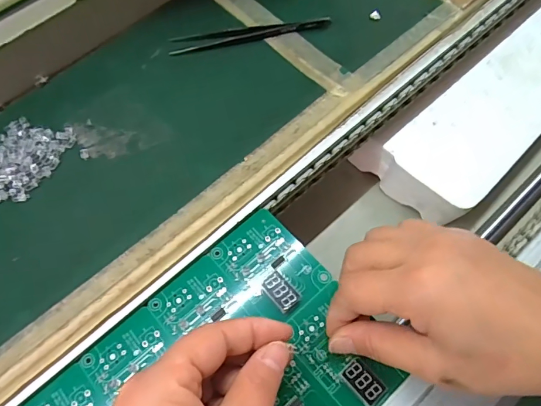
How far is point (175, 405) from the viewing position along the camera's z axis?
0.163 metres

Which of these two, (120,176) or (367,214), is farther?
(367,214)

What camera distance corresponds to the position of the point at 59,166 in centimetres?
29.5

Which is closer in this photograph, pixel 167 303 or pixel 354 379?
pixel 354 379

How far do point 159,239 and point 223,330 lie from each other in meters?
0.095

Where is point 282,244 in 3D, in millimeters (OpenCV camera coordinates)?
(8, 28, 281)

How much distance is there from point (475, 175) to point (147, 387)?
0.318m

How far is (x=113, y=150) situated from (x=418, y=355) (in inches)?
9.44

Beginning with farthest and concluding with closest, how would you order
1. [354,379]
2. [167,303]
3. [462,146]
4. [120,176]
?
[462,146] > [120,176] > [167,303] > [354,379]

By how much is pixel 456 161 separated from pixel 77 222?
314 millimetres

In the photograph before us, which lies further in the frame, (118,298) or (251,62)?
(251,62)

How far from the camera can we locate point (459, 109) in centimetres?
39.0

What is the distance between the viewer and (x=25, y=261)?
263 millimetres

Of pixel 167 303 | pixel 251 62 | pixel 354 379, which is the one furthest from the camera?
pixel 251 62

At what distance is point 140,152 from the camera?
30.0cm

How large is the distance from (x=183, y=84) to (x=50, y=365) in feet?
0.716

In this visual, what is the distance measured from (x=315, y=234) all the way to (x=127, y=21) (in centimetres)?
25.6

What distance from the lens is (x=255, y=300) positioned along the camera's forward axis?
0.265 m

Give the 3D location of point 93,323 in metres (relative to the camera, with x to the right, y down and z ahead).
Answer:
(-0.109, 0.074, 0.249)

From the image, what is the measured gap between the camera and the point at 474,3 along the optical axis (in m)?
0.359

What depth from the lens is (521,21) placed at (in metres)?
0.434

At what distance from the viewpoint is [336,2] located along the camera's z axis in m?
0.367

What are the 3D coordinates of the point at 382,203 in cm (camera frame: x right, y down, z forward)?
(11.0, 0.1, 41.0)
